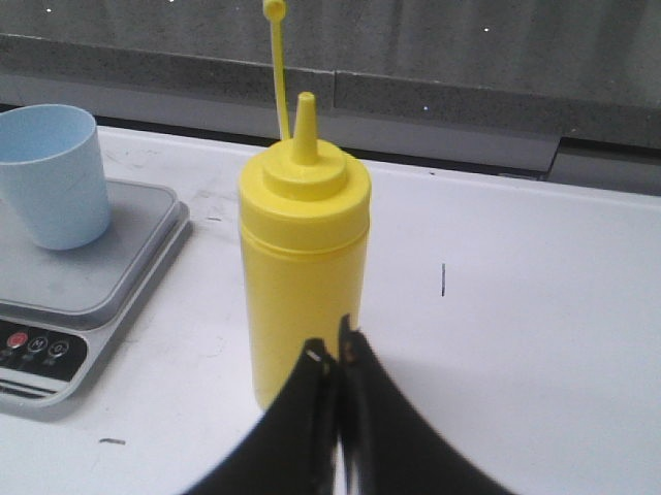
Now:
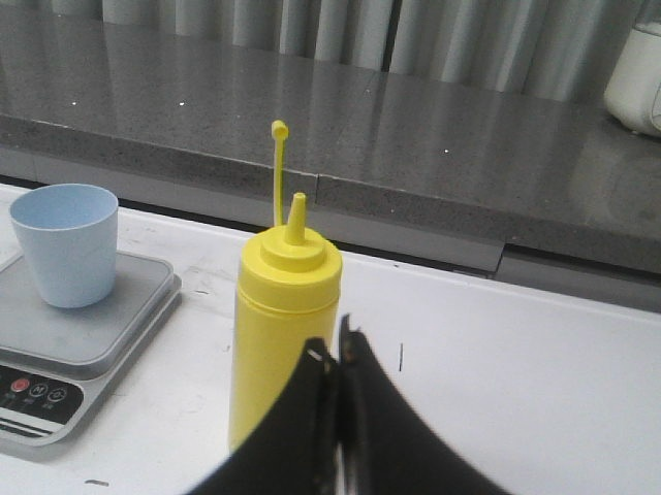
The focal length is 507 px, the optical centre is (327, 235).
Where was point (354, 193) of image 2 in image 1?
[379, 90]
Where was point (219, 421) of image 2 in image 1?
[242, 365]
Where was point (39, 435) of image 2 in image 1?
[42, 396]
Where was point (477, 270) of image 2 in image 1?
[526, 171]
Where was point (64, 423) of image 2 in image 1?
[68, 380]
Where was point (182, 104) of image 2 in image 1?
[171, 1]
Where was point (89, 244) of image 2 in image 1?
[68, 177]
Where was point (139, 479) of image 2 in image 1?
[158, 435]
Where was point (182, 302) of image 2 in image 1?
[193, 232]
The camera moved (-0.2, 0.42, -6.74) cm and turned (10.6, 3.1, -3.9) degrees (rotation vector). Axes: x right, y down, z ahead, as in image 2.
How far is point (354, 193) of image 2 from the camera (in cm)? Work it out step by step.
In image 1: (379, 90)
Lens distortion: small
Corrected for the turn = (379, 90) rotated by (-10.6, -3.1, 3.9) degrees = (356, 191)
Parallax in x = 356 - 354 = 2 px, too small to triangulate
Depth ~ 58.0 cm
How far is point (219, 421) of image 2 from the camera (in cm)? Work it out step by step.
In image 1: (242, 365)
Lens distortion: small
Corrected for the turn = (242, 365) rotated by (-10.6, -3.1, 3.9) degrees = (194, 466)
Parallax in y = 466 - 421 = 45 px
Pixels from centre = 466 - 235 = 231 px
Depth = (focal length * move down - pixels from centre * move ahead) / parallax = (507 * 0.42 - 231 * (-6.74)) / 45 = (212.94 - (-1556.94)) / 45 = 1769.88 / 45 = 39.3 cm
